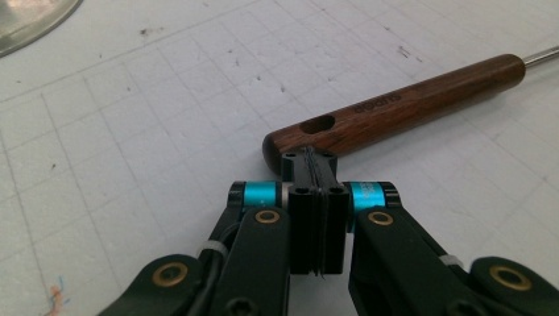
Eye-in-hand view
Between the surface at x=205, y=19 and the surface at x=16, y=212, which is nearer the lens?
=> The surface at x=16, y=212.
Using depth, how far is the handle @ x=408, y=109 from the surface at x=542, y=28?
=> 132 mm.
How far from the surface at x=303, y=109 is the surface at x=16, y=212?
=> 124 mm.
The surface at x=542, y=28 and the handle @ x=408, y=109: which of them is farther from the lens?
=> The surface at x=542, y=28.
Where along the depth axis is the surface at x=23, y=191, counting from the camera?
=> 113 mm.
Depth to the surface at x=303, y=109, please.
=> 137 mm.
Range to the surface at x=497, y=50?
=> 163 mm.
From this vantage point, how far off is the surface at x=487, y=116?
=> 138 mm.
